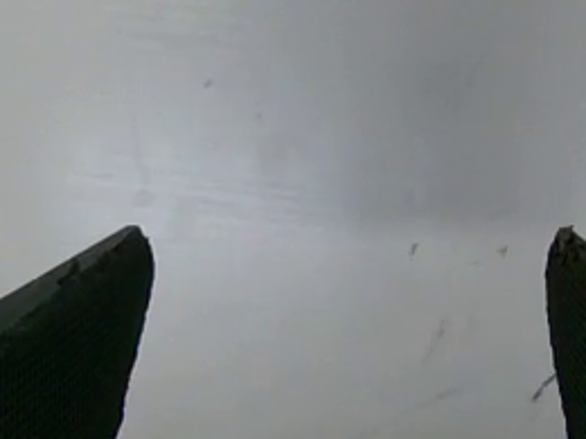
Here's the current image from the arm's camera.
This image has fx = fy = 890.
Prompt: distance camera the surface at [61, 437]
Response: 113mm or so.

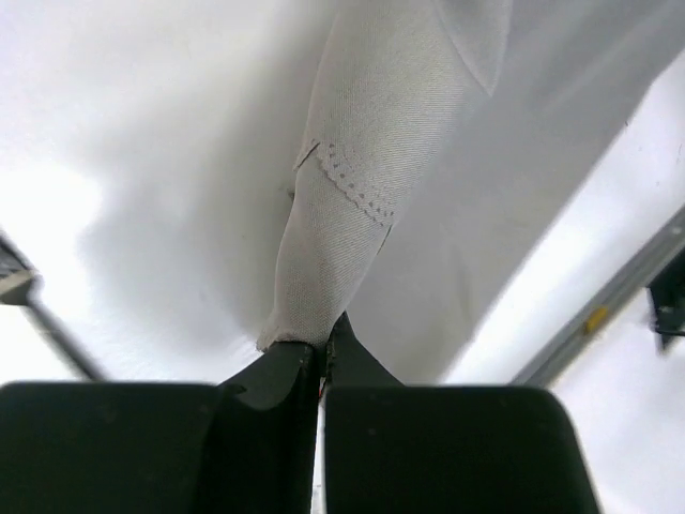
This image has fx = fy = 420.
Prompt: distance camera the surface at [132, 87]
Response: 260mm or so.

